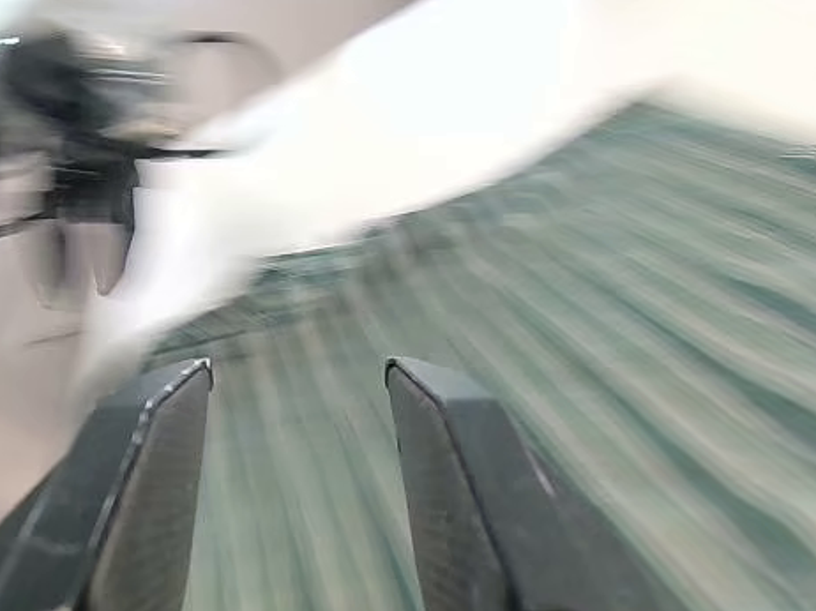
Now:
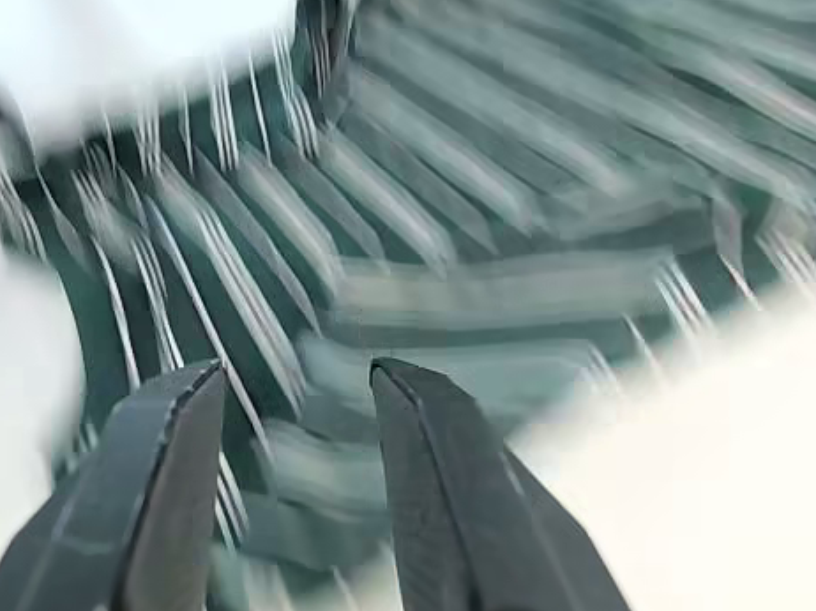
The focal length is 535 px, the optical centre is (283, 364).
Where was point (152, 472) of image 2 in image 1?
on the gripper
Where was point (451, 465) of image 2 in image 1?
on the gripper
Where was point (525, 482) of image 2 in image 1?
on the gripper
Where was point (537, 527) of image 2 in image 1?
on the gripper
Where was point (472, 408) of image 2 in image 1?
on the gripper
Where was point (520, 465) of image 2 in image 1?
on the gripper
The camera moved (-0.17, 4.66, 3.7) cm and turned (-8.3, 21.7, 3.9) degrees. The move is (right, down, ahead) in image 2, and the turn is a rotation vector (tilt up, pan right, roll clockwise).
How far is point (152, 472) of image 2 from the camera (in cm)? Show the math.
Same point in image 1: it moves with the camera, so can't triangulate
Estimated depth ≈ 6.3 cm
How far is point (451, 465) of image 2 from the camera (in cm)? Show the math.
Same point in image 1: it moves with the camera, so can't triangulate
Estimated depth ≈ 6.4 cm
